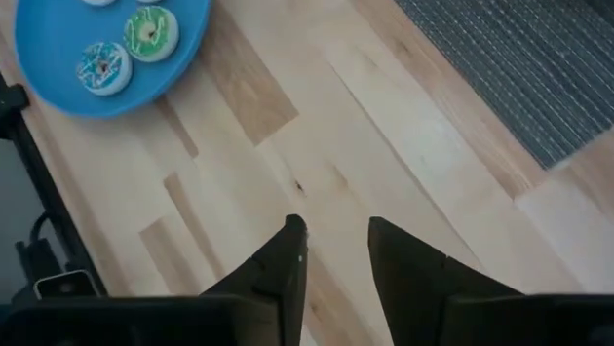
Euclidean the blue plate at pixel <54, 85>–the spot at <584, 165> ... 17.0 in
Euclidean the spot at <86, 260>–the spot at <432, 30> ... 13.9 in
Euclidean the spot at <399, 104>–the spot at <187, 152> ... 7.1 in
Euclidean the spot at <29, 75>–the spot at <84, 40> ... 2.2 in
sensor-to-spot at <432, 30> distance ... 9.5 in
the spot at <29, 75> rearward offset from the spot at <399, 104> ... 1.6 in
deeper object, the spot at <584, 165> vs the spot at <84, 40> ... The spot at <84, 40>
